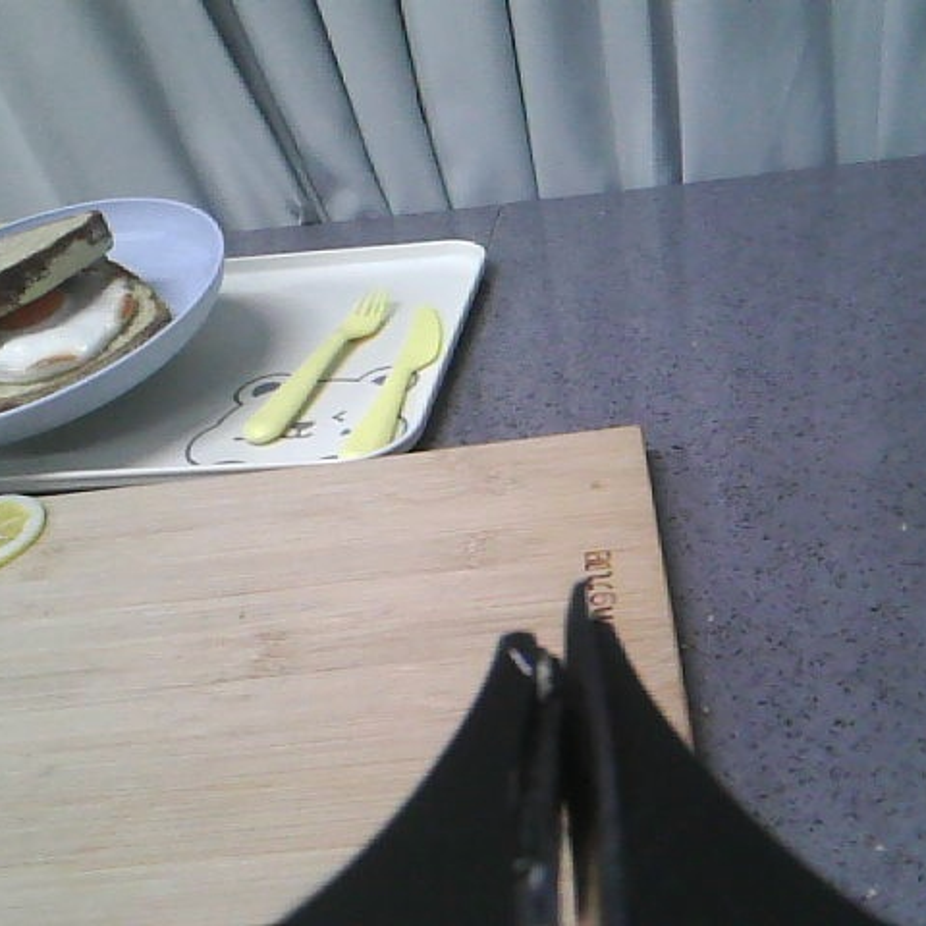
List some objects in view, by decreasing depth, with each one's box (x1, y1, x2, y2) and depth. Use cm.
yellow knife: [338, 307, 442, 459], 54.0 cm
yellow fork: [243, 291, 390, 444], 48.6 cm

